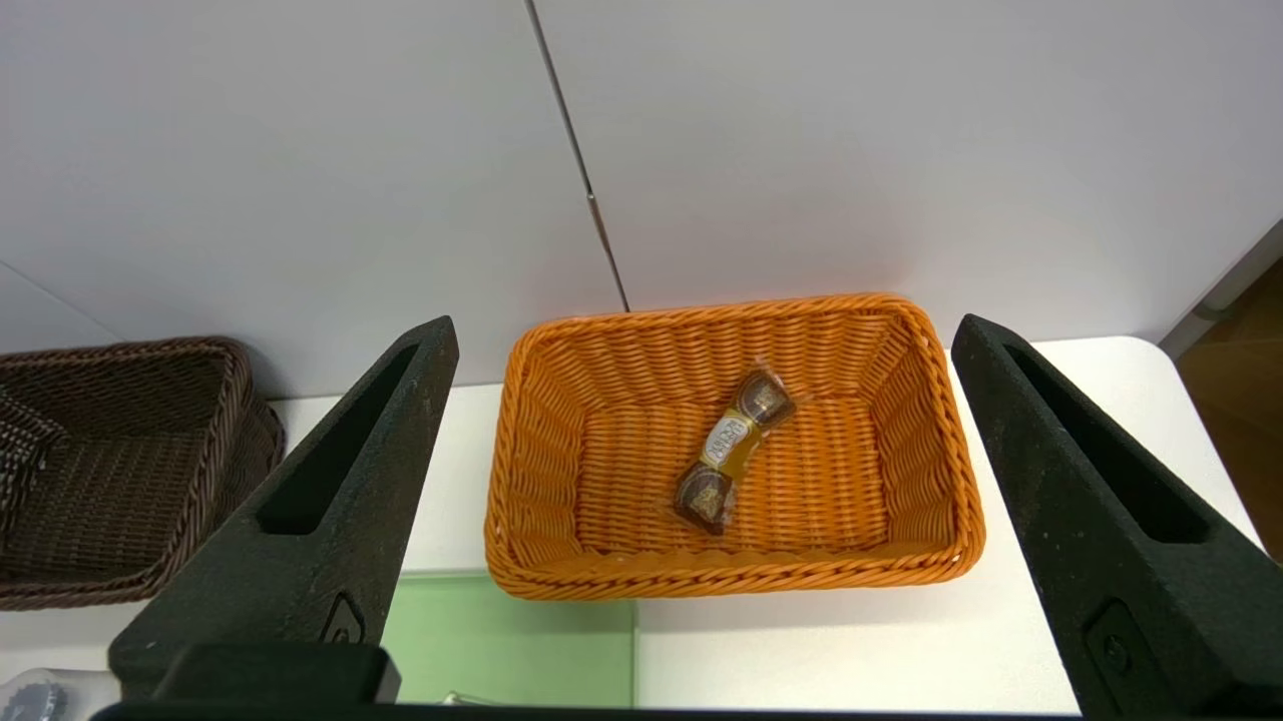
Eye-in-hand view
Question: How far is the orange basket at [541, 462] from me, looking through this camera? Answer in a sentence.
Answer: The orange basket at [541, 462] sits about 464 mm away.

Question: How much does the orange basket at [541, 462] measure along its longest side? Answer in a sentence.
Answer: I'd put the orange basket at [541, 462] at 295 mm.

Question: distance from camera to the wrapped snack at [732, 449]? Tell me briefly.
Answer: 446 mm.

